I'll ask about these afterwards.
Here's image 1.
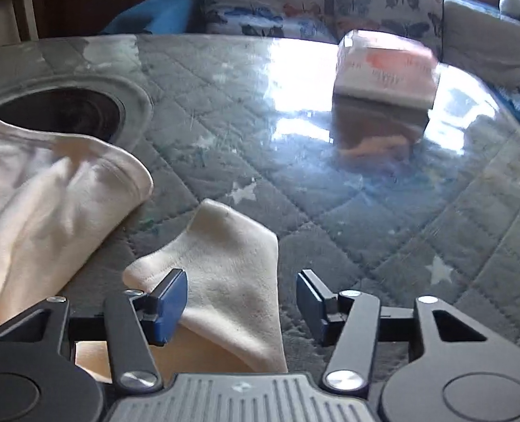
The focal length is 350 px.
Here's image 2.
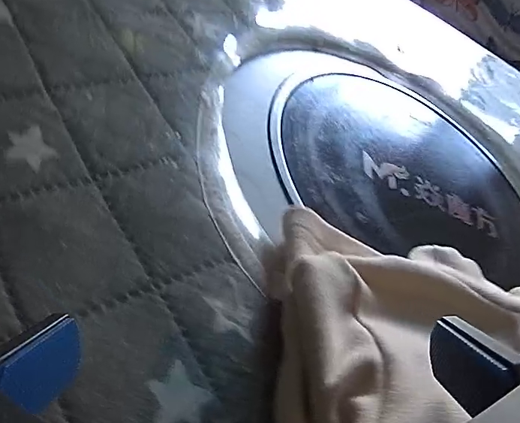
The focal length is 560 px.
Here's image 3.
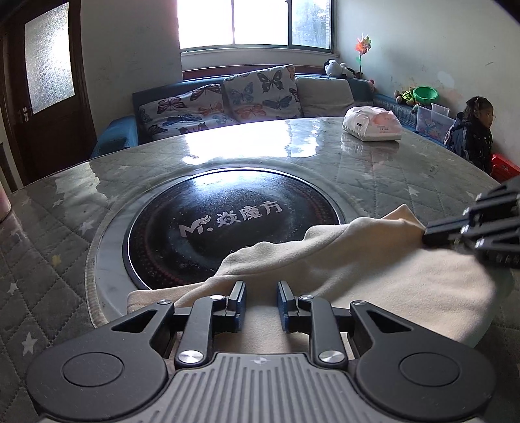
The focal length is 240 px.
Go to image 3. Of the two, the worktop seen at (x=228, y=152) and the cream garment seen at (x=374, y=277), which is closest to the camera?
The cream garment.
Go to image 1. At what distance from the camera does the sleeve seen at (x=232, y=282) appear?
Around 15.6 centimetres.
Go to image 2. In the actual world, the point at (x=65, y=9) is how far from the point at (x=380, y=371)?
Around 24.7 centimetres.
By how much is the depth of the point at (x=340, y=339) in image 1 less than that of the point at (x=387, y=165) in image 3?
28.5 centimetres.
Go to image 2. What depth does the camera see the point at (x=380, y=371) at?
Around 19.4 centimetres.
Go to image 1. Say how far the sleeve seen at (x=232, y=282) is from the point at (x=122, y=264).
Around 7.7 centimetres.
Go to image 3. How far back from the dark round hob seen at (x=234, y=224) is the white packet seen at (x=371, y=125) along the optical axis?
Around 18.5 centimetres.
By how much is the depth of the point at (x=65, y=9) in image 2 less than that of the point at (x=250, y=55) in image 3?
178.5 centimetres.
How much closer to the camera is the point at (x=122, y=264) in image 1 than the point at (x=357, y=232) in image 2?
9.6 centimetres.
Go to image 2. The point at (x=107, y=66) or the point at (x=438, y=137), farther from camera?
The point at (x=438, y=137).
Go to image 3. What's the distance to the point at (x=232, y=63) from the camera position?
Around 204.9 centimetres.
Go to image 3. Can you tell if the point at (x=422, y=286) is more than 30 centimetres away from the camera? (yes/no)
No.
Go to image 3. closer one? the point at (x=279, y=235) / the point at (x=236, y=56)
The point at (x=279, y=235).
